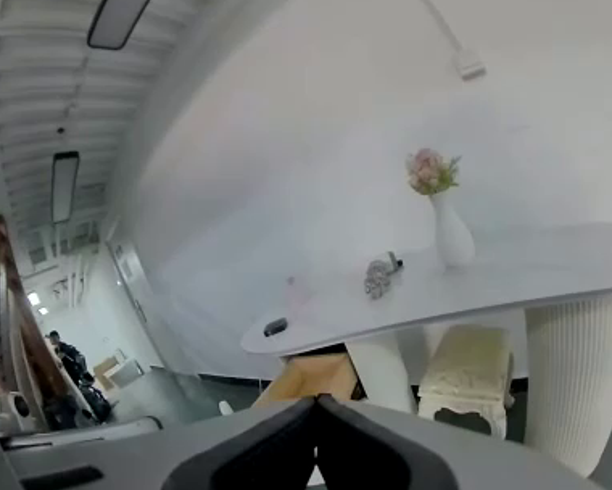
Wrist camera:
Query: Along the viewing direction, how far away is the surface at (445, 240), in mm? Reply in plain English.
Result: Depth: 573 millimetres.
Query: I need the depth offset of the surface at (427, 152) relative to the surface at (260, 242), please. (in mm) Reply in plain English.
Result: About -784 millimetres.
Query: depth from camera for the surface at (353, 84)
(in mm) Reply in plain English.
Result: Somewhere near 876 millimetres.
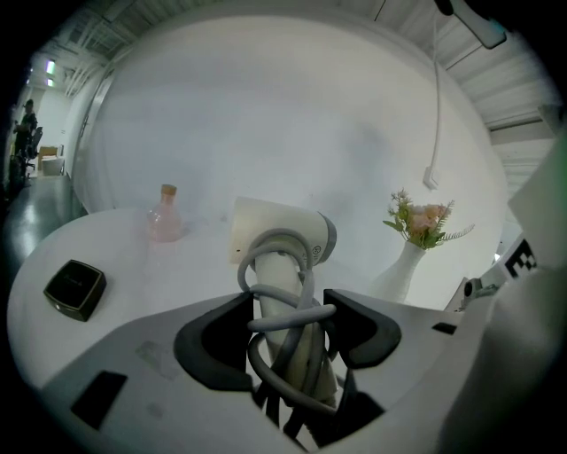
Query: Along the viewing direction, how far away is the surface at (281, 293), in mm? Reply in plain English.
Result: Depth: 95 millimetres.
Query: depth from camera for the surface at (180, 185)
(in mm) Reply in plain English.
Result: Somewhere near 511 millimetres.
